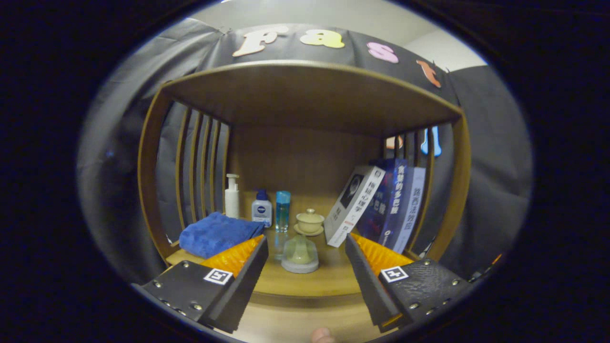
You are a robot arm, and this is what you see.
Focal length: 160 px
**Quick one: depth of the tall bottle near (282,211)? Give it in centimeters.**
About 42.5cm from the camera.

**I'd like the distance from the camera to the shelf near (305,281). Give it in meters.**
Roughly 0.225m from the viewpoint.

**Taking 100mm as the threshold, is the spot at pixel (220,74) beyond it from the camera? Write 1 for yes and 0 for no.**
1

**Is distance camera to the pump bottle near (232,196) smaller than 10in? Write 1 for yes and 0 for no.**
0

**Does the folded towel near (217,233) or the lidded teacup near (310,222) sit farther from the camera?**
The lidded teacup sits farther back.

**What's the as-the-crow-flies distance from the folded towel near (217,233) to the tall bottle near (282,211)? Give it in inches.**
Best guess: 7.8in.

